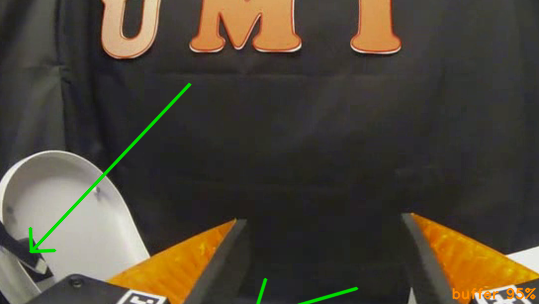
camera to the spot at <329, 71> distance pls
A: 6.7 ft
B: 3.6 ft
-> B
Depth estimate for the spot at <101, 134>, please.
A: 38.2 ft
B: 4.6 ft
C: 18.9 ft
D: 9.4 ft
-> B
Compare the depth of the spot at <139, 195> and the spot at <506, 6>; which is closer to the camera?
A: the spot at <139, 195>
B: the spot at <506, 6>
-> B
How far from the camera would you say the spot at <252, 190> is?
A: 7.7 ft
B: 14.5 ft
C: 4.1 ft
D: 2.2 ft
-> C
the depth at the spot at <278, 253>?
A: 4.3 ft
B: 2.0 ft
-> A
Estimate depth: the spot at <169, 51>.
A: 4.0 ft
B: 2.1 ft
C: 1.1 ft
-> A
